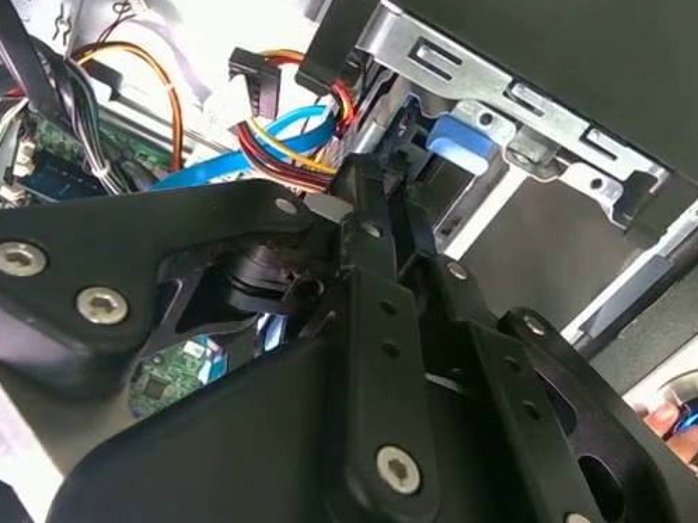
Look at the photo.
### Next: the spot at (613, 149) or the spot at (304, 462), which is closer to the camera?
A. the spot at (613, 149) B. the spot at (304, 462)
B

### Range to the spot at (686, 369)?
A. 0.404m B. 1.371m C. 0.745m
A

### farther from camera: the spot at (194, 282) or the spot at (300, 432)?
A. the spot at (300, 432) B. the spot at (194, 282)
B

